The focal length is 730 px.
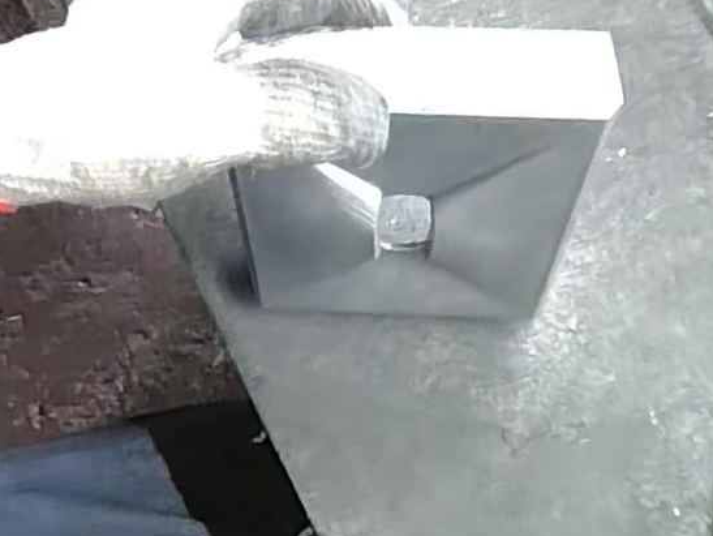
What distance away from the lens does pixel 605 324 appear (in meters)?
0.342

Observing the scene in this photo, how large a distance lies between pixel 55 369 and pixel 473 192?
3.174ft

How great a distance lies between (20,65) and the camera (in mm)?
237

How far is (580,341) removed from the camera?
34.1 cm

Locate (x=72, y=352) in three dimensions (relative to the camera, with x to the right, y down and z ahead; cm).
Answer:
(-42.4, 12.6, 108.9)

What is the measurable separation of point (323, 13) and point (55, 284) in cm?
99.4

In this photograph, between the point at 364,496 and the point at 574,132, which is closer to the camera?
the point at 574,132

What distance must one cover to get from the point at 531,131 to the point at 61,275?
3.367 feet

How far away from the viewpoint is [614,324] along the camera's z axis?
34.2 centimetres

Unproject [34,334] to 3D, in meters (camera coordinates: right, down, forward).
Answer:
(-0.483, 0.100, 1.095)

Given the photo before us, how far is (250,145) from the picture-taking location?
217 mm

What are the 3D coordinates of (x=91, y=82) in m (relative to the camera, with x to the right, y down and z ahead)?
(-0.084, -0.059, 0.230)

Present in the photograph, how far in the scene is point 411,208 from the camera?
0.366m

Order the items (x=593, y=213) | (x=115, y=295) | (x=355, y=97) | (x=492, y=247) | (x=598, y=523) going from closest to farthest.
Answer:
(x=355, y=97) → (x=492, y=247) → (x=598, y=523) → (x=593, y=213) → (x=115, y=295)

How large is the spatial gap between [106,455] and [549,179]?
1.066ft

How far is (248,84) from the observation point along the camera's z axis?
21.8 centimetres

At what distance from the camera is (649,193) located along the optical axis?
1.184ft

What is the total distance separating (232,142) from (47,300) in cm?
100.1

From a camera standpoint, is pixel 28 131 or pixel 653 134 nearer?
pixel 28 131

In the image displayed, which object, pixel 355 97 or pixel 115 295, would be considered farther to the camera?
pixel 115 295

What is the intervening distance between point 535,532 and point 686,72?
247mm

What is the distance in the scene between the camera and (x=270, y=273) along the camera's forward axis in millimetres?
315

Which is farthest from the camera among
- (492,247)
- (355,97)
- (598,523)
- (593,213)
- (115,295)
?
(115,295)
